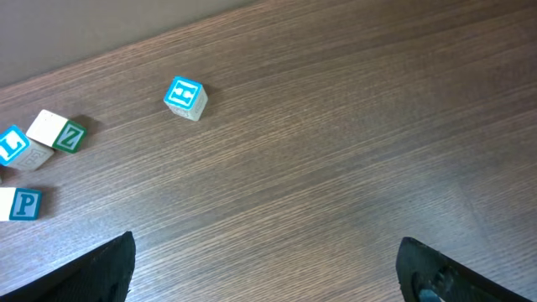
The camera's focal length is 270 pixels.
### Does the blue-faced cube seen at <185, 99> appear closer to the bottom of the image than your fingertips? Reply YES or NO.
NO.

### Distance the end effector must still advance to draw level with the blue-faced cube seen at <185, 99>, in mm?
Around 195 millimetres to go.

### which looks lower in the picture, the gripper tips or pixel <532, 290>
In the picture, pixel <532, 290> appears lower than the gripper tips.

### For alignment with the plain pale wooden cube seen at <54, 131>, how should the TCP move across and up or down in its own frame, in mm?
Move 207 millimetres left and 21 millimetres down.

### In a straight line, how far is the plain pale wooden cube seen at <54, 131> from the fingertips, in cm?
It measures 27.0 centimetres.

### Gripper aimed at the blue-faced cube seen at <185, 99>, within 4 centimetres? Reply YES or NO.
NO

